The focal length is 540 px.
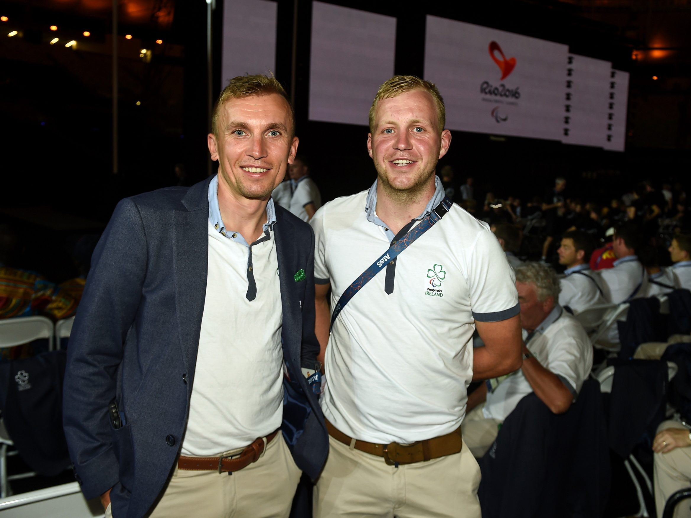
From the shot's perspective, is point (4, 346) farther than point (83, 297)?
Yes

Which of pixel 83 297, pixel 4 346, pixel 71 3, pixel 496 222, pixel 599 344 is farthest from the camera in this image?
pixel 71 3

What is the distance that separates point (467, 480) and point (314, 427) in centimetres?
47

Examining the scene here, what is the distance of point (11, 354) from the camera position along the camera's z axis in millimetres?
2943

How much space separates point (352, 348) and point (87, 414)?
683mm

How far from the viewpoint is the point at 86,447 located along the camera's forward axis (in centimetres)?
121

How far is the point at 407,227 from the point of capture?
154cm

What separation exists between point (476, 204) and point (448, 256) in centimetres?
886

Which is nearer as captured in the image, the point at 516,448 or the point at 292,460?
the point at 292,460

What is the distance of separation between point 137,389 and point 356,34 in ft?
24.2

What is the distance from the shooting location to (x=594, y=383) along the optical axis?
89.0 inches

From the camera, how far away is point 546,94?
1032cm

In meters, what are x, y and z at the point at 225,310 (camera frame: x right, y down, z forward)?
(-0.30, 0.13, 1.33)

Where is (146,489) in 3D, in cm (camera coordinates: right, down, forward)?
(-46, 53, 125)

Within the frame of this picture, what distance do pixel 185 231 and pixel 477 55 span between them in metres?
9.02

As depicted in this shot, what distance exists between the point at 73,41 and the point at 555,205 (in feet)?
26.3

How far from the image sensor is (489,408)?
97.1 inches

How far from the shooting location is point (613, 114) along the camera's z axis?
11711mm

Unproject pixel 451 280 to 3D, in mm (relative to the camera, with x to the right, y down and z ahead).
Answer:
(290, 58, 1462)

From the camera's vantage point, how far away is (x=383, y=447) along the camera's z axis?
1507 mm

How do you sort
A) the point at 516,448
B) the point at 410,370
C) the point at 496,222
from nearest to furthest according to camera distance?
1. the point at 410,370
2. the point at 516,448
3. the point at 496,222

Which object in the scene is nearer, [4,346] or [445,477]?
[445,477]

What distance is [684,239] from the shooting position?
16.7 feet
